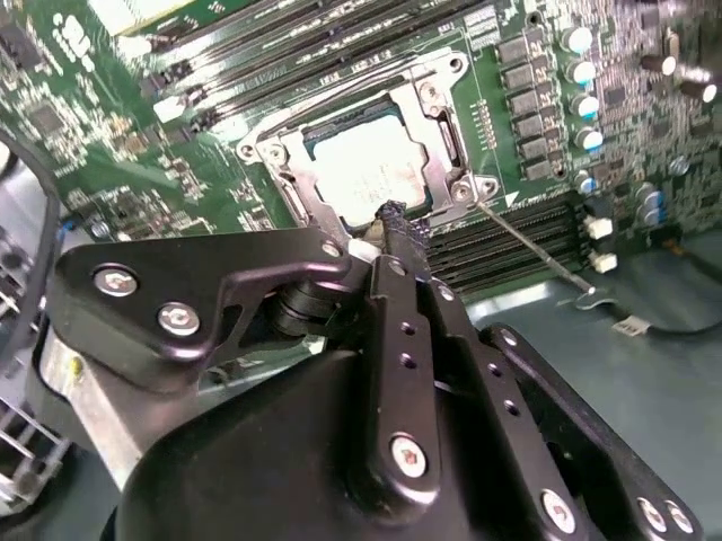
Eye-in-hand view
The estimated depth of the surface at (621, 83) from the camera is 17.9 centimetres.
The cpu cover @ (434, 95) appears at a camera distance of 17.7 centimetres.
From where the picture was taken, the surface at (282, 384) is about 7.3 centimetres away.
